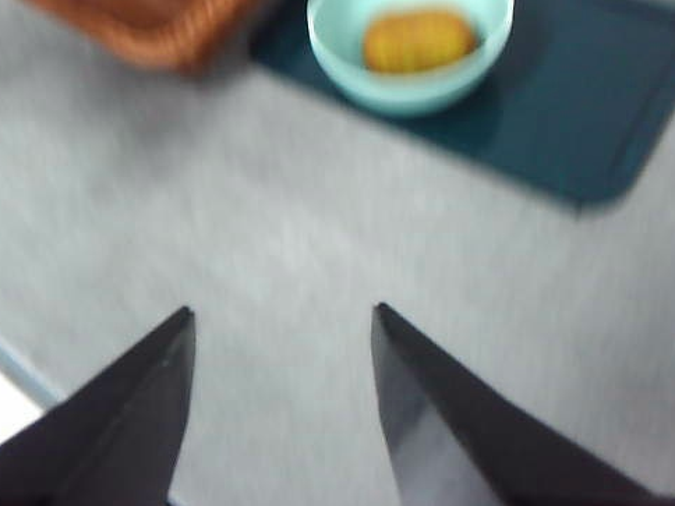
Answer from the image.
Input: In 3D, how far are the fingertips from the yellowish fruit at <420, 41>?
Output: Around 291 mm to the yellowish fruit at <420, 41>.
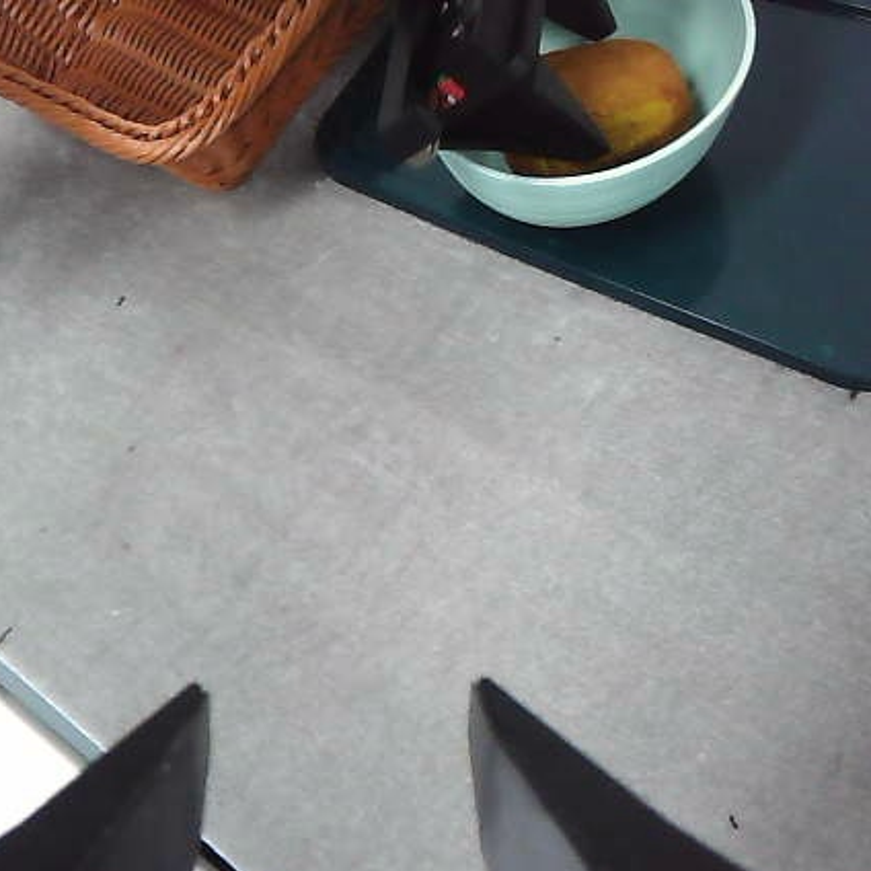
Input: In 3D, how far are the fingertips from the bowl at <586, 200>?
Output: Around 257 mm to the bowl at <586, 200>.
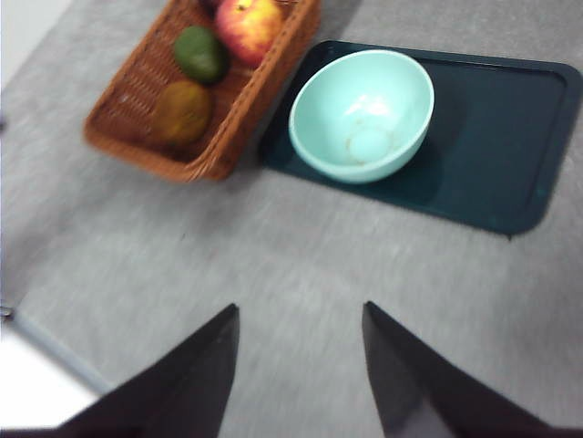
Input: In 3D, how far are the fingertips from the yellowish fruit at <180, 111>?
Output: Around 371 mm to the yellowish fruit at <180, 111>.
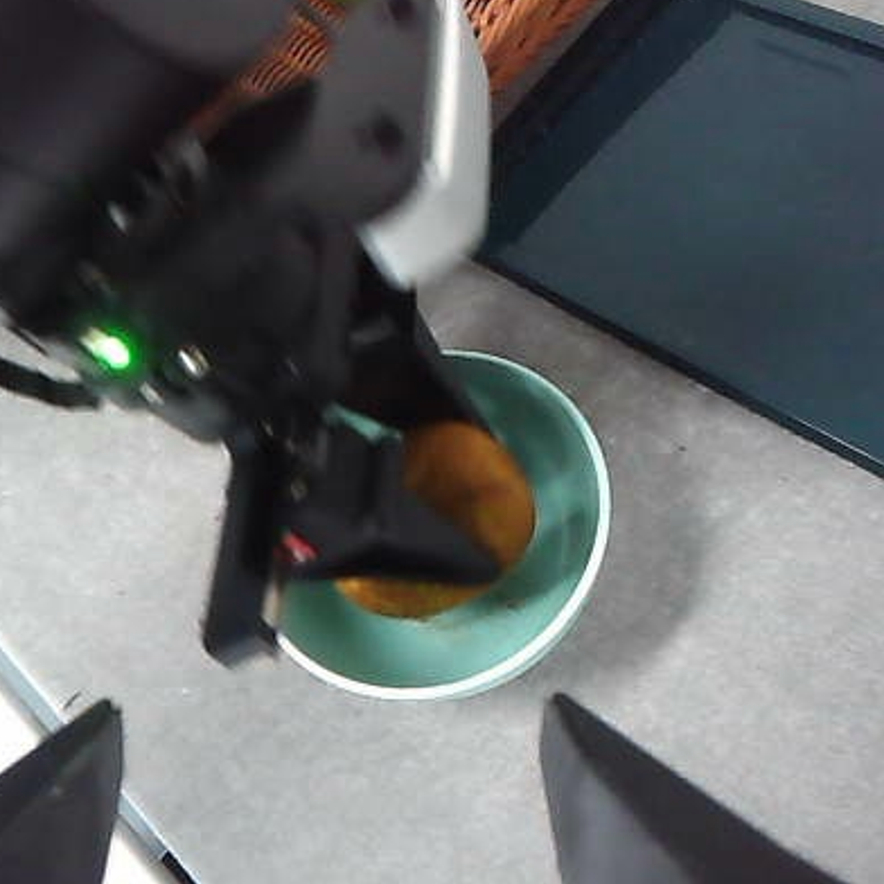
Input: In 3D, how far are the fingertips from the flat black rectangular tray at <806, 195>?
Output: Around 347 mm to the flat black rectangular tray at <806, 195>.
